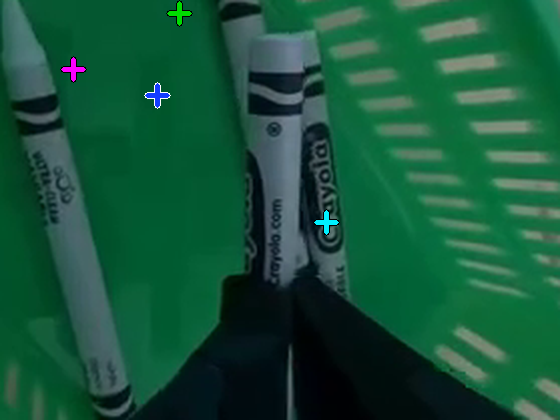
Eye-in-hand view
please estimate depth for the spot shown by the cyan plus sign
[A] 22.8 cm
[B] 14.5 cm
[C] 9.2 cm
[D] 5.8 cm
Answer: [B] 14.5 cm
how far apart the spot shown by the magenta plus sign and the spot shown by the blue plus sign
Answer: 1.7 cm.
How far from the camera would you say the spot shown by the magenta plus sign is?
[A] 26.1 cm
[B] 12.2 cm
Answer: [B] 12.2 cm
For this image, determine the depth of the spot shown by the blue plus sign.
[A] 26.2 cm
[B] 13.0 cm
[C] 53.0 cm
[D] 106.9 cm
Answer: [B] 13.0 cm
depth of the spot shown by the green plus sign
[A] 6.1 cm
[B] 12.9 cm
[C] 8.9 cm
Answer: [B] 12.9 cm
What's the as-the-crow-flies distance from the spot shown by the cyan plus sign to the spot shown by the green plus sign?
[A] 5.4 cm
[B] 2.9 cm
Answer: [A] 5.4 cm
